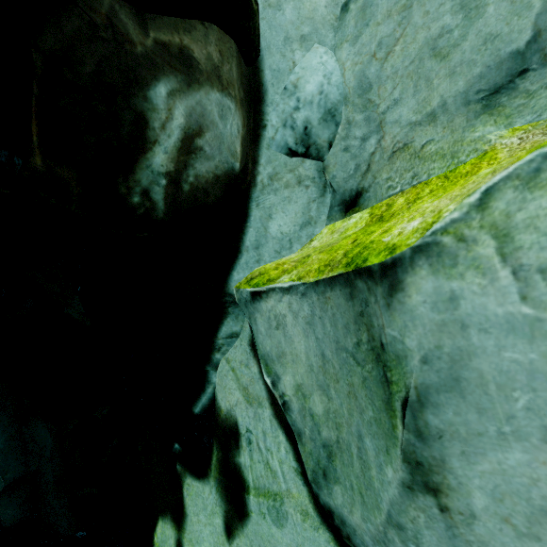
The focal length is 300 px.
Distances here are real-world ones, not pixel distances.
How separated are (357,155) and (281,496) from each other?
1.87 meters

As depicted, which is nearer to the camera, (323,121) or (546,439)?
(546,439)

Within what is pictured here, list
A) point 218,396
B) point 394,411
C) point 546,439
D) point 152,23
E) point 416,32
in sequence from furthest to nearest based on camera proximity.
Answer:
point 218,396 > point 416,32 > point 152,23 > point 394,411 > point 546,439

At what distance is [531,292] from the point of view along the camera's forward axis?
0.58 m

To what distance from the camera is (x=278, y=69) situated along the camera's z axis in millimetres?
1497

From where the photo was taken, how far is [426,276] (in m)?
0.69

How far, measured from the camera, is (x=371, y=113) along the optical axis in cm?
141

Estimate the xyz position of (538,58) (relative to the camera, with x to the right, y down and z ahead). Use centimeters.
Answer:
(89, -73, 100)

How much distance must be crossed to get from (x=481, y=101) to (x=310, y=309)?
1.01 m

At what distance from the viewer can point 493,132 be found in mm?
1082

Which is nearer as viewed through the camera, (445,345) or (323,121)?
(445,345)

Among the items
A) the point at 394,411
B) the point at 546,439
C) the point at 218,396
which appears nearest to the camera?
the point at 546,439

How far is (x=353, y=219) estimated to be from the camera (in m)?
1.49

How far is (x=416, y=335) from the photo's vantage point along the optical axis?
0.72m

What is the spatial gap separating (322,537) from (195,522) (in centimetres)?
110

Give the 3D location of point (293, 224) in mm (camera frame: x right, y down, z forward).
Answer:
(113, -275, 1684)

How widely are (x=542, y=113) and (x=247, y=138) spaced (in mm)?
1171

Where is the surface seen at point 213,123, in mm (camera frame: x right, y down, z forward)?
(-240, -605, 1188)

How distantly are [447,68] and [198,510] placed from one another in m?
2.92

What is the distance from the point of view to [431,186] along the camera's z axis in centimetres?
112

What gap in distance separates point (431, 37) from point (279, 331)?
137 cm

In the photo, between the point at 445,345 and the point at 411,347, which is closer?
the point at 445,345

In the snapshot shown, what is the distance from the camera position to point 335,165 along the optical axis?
1.56 m
